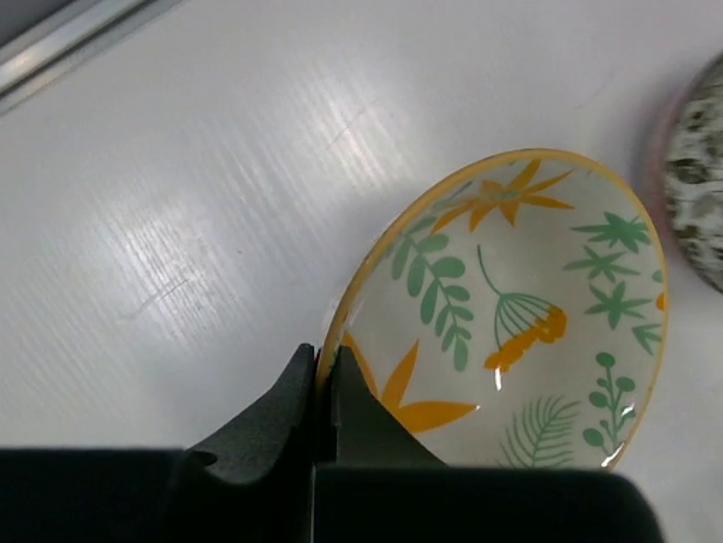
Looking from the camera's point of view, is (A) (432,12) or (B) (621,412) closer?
(B) (621,412)

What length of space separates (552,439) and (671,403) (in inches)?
6.00

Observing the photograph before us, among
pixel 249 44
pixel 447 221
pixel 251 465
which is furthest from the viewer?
pixel 249 44

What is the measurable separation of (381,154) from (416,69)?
4.3 centimetres

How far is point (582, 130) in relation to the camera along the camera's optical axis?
27.7 cm

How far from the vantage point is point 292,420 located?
91 mm

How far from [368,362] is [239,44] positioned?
0.168 m

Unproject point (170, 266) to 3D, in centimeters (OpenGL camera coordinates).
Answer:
(-9.3, 0.2, -26.6)

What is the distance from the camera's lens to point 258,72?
0.260 metres

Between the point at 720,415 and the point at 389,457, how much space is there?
11.88 inches

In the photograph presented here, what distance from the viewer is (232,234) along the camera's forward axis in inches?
10.53

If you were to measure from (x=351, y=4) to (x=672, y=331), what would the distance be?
0.765 feet

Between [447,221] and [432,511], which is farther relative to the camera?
[447,221]

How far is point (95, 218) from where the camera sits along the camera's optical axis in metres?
0.261

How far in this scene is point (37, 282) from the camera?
261mm

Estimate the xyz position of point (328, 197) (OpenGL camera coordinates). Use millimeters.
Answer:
(-16, 36, -270)

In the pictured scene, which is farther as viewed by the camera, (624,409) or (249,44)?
(249,44)

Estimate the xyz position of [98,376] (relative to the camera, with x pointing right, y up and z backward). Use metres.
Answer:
(-0.131, -0.052, -0.269)

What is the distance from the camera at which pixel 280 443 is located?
8.2cm

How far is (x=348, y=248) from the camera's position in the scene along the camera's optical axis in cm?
27.3

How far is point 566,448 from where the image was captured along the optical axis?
0.185 meters

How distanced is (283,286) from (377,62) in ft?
0.379

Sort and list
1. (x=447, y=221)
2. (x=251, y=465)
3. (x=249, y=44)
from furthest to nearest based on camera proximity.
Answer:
(x=249, y=44)
(x=447, y=221)
(x=251, y=465)
